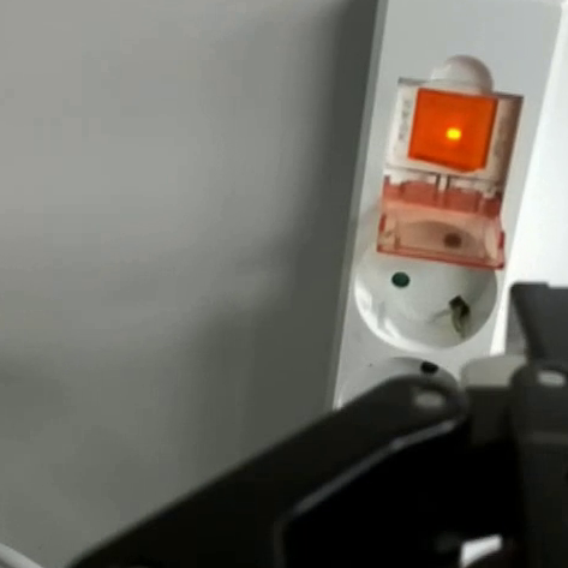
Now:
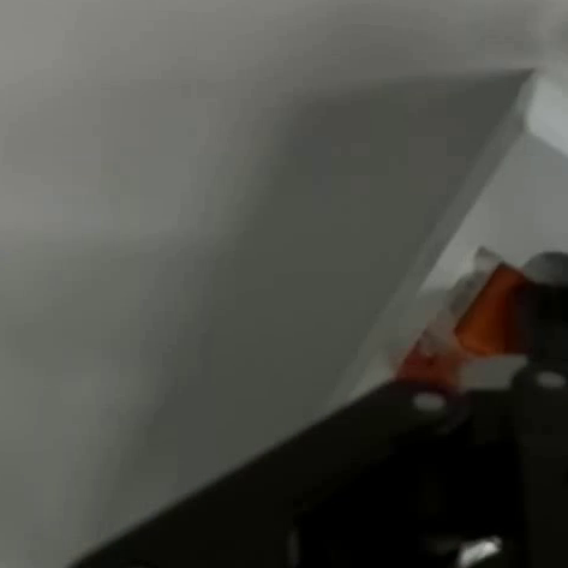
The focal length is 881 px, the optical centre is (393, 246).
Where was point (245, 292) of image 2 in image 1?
[298, 239]
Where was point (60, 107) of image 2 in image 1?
[114, 135]
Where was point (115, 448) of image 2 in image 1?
[218, 414]
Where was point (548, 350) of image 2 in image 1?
on the gripper
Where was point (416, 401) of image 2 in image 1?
on the gripper
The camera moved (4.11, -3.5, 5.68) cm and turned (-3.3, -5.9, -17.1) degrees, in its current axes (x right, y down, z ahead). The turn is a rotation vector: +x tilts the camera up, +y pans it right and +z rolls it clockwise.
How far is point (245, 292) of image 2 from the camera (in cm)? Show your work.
Same point in image 1: (298, 239)
Lens distortion: small
With the camera's turn undone = (298, 239) rotated by (3.3, 5.9, 17.1) degrees = (401, 175)
Shift in x = 401 - 245 = 156 px
Pixels from centre = 401 - 393 = 8 px
Depth = (focal length * move right - pixels from centre * move ahead) / shift = (881 * 4.11 - 8 * 5.68) / 156 = (3620.91 - 45.44) / 156 = 3575.47 / 156 = 22.9 cm
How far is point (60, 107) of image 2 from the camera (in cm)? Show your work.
Same point in image 1: (114, 135)
Lens distortion: small
With the camera's turn undone = (114, 135) rotated by (3.3, 5.9, 17.1) degrees = (259, 24)
Shift in x = 259 - 60 = 199 px
Pixels from centre = 259 - 393 = -134 px
Depth = (focal length * move right - pixels from centre * move ahead) / shift = (881 * 4.11 - (-134) * 5.68) / 199 = (3620.91 - (-761.12)) / 199 = 4382.03 / 199 = 22.0 cm
